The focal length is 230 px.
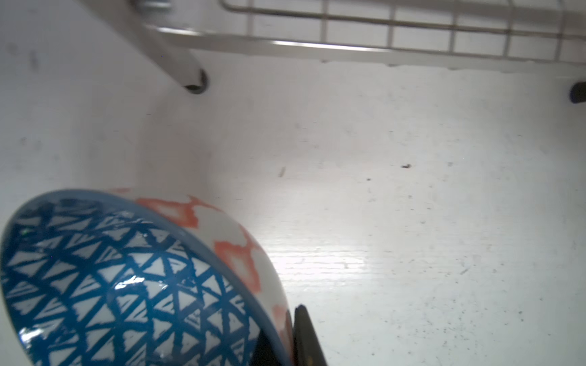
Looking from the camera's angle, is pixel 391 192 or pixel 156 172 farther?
pixel 391 192

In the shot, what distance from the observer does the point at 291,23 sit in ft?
0.49

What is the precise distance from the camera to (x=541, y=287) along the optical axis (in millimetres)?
234

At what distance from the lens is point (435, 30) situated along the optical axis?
168 millimetres

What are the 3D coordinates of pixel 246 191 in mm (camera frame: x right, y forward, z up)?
(-33, 163, -6)

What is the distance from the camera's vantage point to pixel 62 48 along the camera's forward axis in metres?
0.13

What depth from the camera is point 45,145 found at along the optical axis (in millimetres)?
135

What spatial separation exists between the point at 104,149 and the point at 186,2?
0.326 feet

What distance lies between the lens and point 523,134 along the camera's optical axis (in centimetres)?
19.8

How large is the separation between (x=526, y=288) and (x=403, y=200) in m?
0.17

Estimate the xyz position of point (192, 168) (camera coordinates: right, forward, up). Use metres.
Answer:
(-0.069, 0.153, 0.009)

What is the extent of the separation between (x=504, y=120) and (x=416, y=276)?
141 mm

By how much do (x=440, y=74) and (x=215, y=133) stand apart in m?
0.17

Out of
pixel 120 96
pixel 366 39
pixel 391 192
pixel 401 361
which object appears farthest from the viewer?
pixel 401 361

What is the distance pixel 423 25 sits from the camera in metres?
0.17

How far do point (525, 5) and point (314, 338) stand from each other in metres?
0.26

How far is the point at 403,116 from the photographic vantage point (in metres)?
0.17

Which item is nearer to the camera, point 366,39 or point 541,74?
point 366,39

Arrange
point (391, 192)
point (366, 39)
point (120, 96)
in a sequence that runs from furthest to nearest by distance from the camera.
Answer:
point (391, 192) → point (366, 39) → point (120, 96)

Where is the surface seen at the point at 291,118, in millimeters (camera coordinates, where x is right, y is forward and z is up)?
(-2, 160, 42)

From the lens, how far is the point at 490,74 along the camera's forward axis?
0.18 m

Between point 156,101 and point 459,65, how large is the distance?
0.22 metres

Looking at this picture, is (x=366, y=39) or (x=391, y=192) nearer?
(x=366, y=39)
